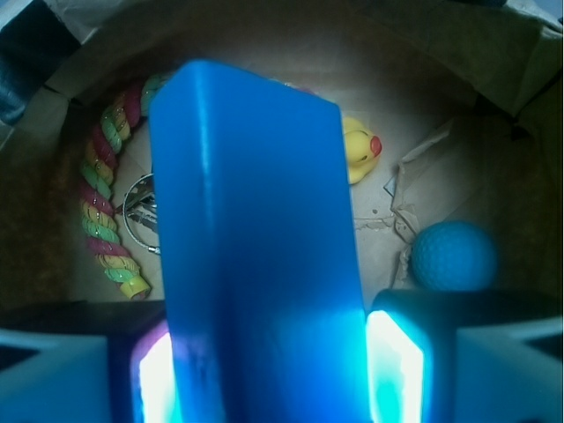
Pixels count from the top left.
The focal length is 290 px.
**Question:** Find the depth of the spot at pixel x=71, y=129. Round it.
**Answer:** Its depth is about 0.16 m.

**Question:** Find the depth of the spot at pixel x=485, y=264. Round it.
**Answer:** Its depth is about 0.13 m.

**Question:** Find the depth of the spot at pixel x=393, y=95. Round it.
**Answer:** Its depth is about 0.16 m.

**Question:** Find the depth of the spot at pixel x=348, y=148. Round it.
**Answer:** Its depth is about 0.14 m.

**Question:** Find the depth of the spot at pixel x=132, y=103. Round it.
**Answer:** Its depth is about 0.16 m.

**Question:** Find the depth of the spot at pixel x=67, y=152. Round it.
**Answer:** Its depth is about 0.17 m.

